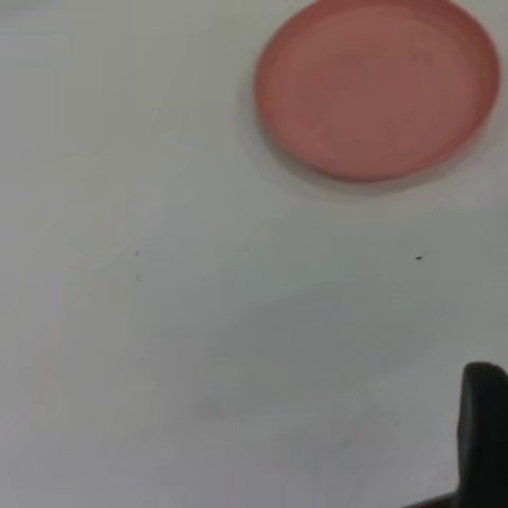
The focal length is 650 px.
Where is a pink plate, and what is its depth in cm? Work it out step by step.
Location: (375, 89)
Edges: (255, 90), (497, 90)
Size in the image = 497 - 255 = 242 px
Actual size ~ 19.9 cm
Depth = focal length * actual size / size in the image = 650 * 19.9 / 242 = 53.5 cm
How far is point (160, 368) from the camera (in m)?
0.454
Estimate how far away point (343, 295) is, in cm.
46.8
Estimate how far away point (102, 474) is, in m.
0.425
